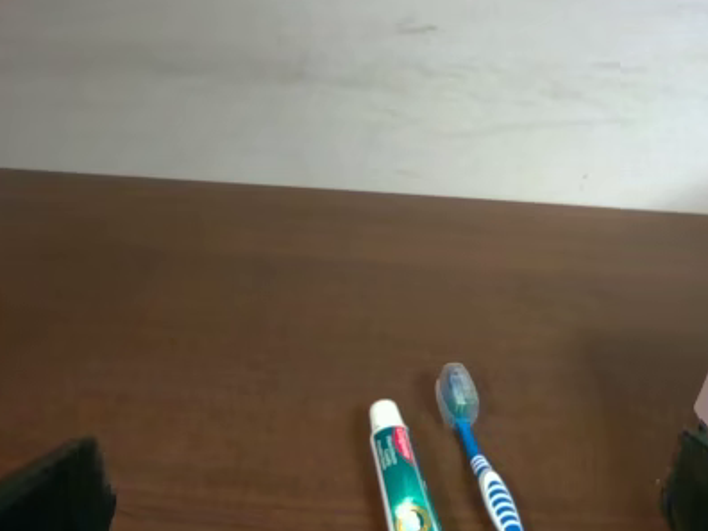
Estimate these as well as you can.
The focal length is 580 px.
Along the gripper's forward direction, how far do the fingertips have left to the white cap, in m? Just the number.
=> 0.171
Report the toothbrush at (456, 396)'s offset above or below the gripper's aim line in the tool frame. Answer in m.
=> 0.141 down
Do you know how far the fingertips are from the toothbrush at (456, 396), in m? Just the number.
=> 0.240
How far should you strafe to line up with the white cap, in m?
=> 0.004 left
